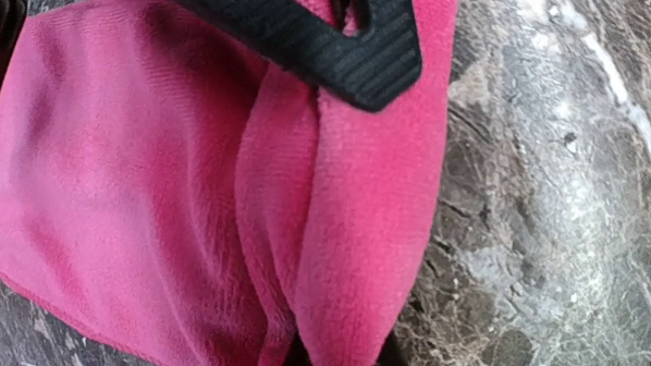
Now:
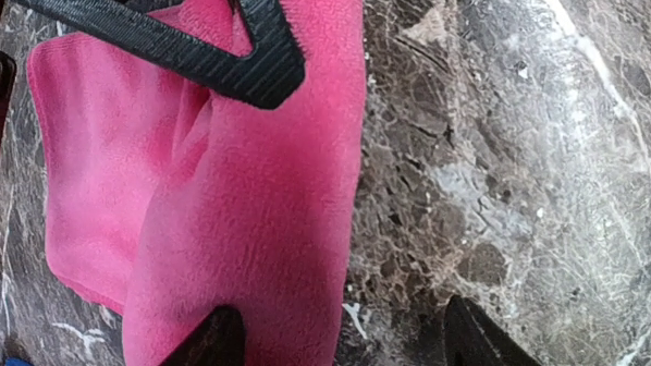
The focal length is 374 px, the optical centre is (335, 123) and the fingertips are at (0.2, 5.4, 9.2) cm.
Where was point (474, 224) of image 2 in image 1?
[503, 312]
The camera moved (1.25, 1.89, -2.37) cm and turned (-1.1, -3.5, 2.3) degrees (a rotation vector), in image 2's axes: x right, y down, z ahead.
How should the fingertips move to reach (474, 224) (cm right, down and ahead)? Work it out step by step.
Same point in image 1: (503, 312)
Lens distortion: too large to triangulate
Depth by eye ≈ 11.7 cm
Right of the camera ≈ 4.6 cm
Down from the camera ≈ 3.4 cm
From the fingertips = (right, down, depth) - fingertips = (4.6, 3.4, 11.7) - (0.2, 5.4, 9.2) = (4.4, -2.0, 2.5) cm
Between the fingers? no
